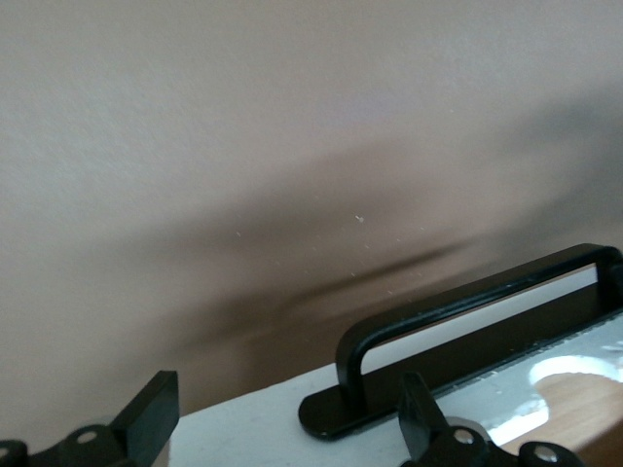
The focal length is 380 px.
1. I'd like to know which is nearer the camera: the spot at [367, 413] or the spot at [426, 230].
The spot at [367, 413]
2. I'd like to know which is nearer the camera: the panel near [244, 428] or the spot at [94, 56].
The panel near [244, 428]
3. I'd like to know which is nearer the camera: the spot at [95, 50] or the spot at [472, 387].
The spot at [472, 387]
4. I'd like to know which is nearer the camera: the spot at [509, 196] or the spot at [241, 155].
The spot at [241, 155]
